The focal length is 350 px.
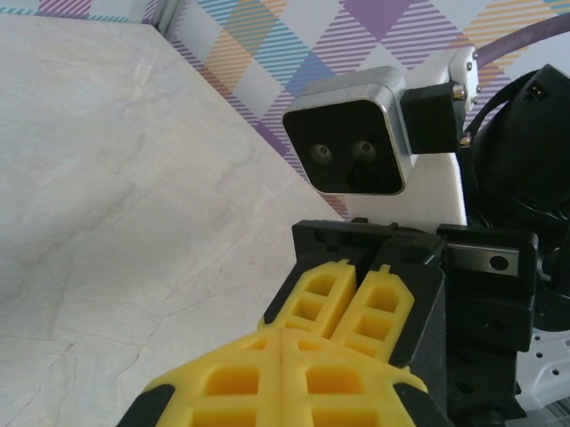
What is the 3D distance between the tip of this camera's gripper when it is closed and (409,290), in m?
0.048

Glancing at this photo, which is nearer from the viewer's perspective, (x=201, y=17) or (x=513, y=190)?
(x=513, y=190)

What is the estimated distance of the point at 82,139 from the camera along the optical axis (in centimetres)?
41.9

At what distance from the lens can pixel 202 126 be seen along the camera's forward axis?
1.918 ft

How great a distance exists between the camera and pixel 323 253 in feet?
0.474

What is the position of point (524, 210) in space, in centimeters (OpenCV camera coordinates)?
(12.1, -0.2, 17.2)

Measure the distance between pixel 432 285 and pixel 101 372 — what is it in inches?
11.15

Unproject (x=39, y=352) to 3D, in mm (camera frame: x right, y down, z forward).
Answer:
(-187, 108, 269)

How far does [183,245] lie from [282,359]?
36.0 cm

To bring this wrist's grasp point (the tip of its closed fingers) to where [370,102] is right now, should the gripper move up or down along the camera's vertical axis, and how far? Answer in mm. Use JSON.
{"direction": "up", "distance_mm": 71}

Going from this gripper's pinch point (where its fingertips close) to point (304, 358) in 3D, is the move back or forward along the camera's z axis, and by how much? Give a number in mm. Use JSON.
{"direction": "back", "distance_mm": 20}

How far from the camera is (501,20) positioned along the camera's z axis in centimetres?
51.4

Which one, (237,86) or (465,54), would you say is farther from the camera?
(237,86)

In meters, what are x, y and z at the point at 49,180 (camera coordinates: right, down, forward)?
(-0.241, -0.036, 0.362)

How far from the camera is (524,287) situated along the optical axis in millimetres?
129

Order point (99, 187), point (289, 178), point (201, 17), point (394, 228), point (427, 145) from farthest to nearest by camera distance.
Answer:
point (201, 17)
point (289, 178)
point (99, 187)
point (394, 228)
point (427, 145)

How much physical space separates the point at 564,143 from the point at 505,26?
48.7 cm

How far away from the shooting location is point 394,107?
114 millimetres

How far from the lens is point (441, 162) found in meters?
0.130

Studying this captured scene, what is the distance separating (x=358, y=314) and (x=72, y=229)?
1.075 feet

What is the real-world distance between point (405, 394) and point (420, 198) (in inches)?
3.93

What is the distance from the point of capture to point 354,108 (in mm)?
115

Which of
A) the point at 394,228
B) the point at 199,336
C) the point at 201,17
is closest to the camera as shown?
the point at 394,228

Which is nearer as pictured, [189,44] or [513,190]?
[513,190]

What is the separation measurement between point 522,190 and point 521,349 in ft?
0.261

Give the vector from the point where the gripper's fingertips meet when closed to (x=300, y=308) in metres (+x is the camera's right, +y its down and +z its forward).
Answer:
(0.007, -0.001, 0.035)

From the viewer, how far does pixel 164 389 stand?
0.061m
